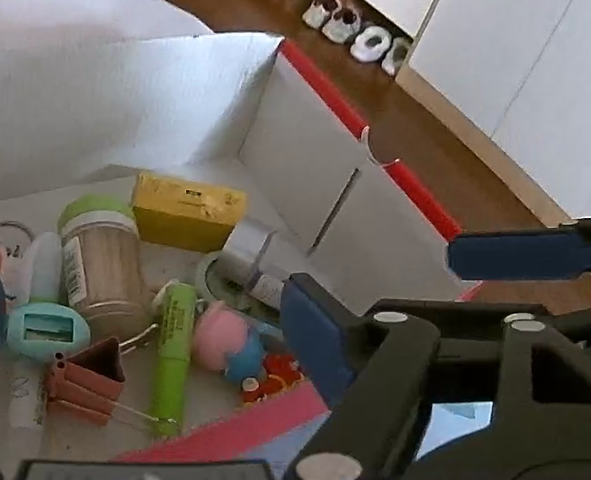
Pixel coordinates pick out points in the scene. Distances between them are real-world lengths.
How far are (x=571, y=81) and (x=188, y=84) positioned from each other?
171.5 cm

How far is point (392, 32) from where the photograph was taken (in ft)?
7.421

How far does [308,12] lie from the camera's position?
2.321 metres

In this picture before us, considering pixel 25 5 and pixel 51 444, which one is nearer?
pixel 51 444

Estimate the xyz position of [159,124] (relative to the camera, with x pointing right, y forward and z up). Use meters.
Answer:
(-0.089, 0.404, 0.075)

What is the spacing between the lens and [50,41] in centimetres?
48.4

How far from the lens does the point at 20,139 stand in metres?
0.341

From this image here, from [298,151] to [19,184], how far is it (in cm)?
18.3

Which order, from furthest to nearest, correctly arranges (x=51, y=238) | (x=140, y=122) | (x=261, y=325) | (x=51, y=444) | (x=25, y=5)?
1. (x=25, y=5)
2. (x=140, y=122)
3. (x=261, y=325)
4. (x=51, y=238)
5. (x=51, y=444)

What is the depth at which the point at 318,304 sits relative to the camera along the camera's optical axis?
0.420 feet

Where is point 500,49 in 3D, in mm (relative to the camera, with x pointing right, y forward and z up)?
(686, 1919, 579)

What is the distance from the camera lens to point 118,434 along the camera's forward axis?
0.999ft

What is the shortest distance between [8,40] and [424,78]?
187.6cm

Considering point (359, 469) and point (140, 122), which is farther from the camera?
point (140, 122)

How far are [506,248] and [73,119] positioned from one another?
0.857 ft

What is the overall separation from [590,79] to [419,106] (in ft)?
2.180

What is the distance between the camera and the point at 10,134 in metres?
0.333

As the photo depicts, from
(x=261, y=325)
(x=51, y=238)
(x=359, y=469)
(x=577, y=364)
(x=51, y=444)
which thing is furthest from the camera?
(x=261, y=325)

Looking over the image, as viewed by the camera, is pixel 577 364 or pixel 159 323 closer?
pixel 577 364

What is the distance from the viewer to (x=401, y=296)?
0.381 m

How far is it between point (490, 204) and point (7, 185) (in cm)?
182.1

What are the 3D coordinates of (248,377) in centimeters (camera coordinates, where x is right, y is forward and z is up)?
(-2.3, 34.0, -7.5)

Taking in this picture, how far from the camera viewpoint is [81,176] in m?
0.393
